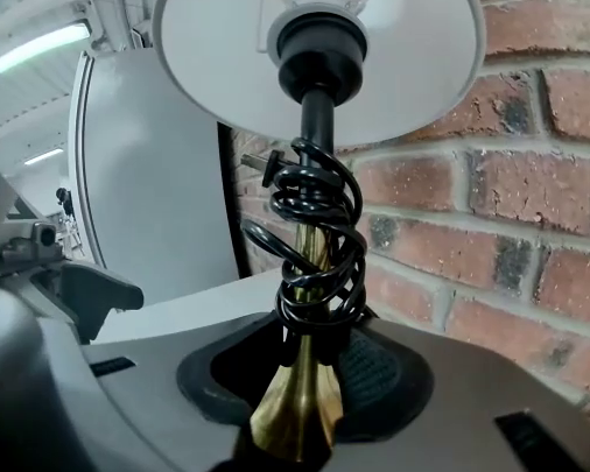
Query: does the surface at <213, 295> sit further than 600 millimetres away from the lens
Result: No
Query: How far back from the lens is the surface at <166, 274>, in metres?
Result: About 0.583 metres.
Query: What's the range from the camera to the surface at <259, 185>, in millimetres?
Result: Close to 477 millimetres.
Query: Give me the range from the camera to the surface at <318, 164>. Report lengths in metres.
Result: I'd estimate 0.083 metres.
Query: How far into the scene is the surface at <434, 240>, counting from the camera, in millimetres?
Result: I'd estimate 128 millimetres.
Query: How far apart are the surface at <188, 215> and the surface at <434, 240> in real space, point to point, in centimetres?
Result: The distance is about 68.7 centimetres.
